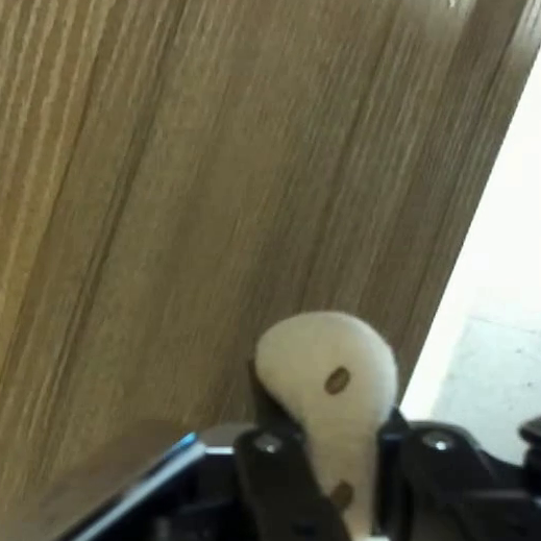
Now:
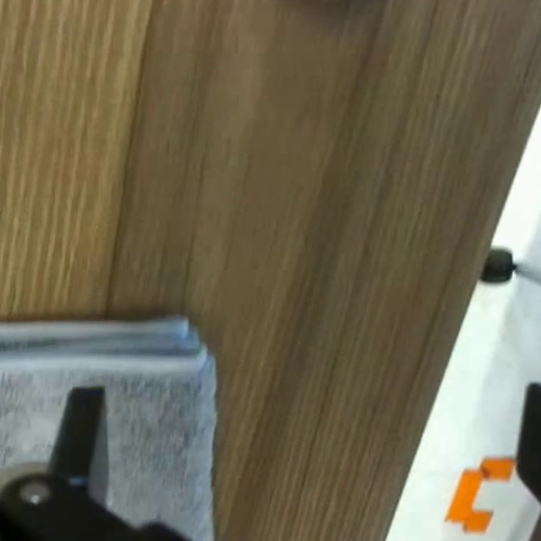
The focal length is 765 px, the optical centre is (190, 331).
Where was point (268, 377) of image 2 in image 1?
out of view
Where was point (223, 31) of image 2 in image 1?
[51, 452]
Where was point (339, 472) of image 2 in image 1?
out of view
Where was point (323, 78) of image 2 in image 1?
hidden
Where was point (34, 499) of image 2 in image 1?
on the gripper
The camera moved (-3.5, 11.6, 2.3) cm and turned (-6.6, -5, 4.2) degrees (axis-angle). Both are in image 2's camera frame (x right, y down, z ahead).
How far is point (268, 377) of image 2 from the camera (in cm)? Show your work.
Same point in image 1: out of view, so can't triangulate
Estimated depth ≈ 31.0 cm
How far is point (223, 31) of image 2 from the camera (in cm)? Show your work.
Same point in image 1: (51, 452)
Lens distortion: small
Without the rotation = (51, 452) rotated by (6.6, 5, -4.2) degrees = (126, 369)
Parallax in y = 369 - 31 = 338 px
Pixels from centre = 369 - 331 = 38 px
Depth = (focal length · move down - pixels from centre · move ahead) / parallax = (765 · 11.6 - 38 · 2.3) / 338 = (8874 - 87.4) / 338 = 8786.6 / 338 = 26.0 cm
